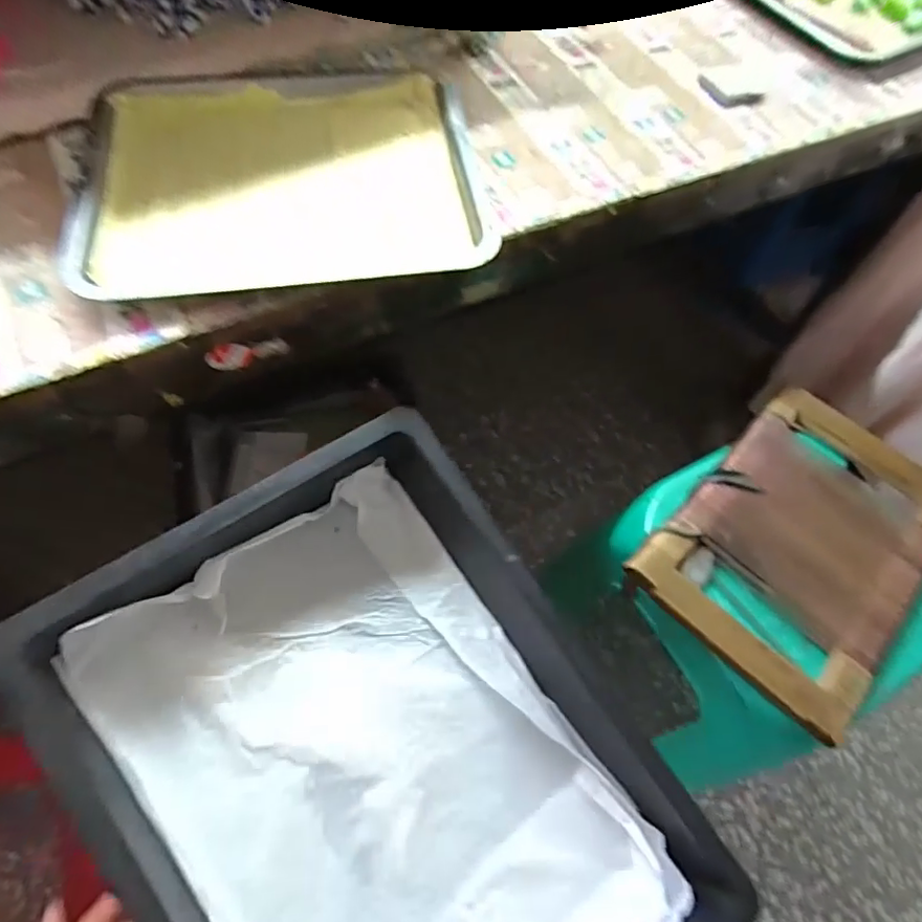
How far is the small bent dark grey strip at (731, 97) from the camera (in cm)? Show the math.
Opposite edges: (697, 79), (764, 99)
True span ≈ 6.8 cm
Span in the image = √((764 - 697)² + (99 - 79)²) = 70 px
Focal length ≈ 590 px
Distance from the camera = focal length × true span / span in the image = 590 × 6.8 / 70 = 57.3 cm
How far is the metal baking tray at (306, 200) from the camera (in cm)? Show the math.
Opposite edges: (62, 228), (485, 192)
True span ≈ 35.1 cm
Span in the image = √((485 - 62)² + (228 - 192)²) = 425 px
Distance from the camera = focal length × true span / span in the image = 590 × 35.1 / 425 = 48.7 cm
